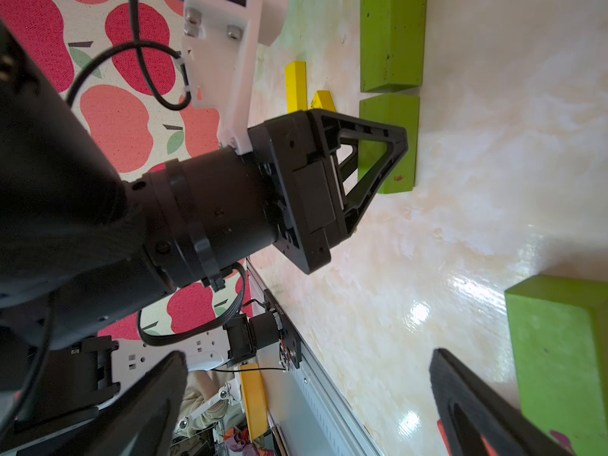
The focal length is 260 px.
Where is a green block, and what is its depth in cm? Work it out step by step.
Position in the image: (393, 19)
Edges: (360, 46), (423, 46)
Size in the image = 423 - 360 = 63 px
True size ≈ 4.0 cm
Distance = focal length × true size / size in the image = 260 × 4.0 / 63 = 16.5 cm
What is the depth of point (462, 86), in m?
0.149
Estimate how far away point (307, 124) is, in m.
0.114
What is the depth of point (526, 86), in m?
0.123
